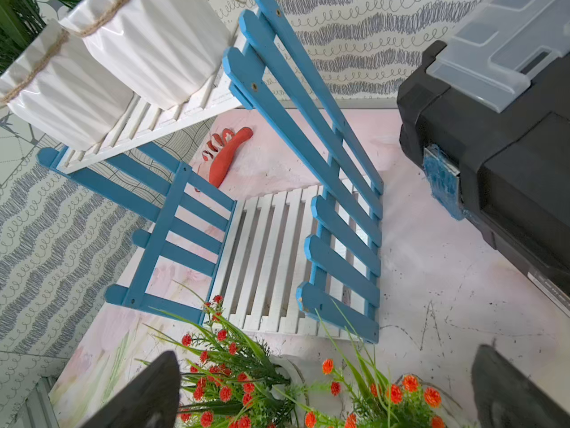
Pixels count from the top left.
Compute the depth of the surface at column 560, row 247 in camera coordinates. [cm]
17.6cm.
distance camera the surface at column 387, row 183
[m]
0.431m.
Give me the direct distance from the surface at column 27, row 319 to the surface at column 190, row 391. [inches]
25.0in.
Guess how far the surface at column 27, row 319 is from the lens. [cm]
70.8cm.
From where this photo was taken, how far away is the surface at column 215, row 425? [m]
0.251m.
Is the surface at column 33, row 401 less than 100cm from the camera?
Yes.
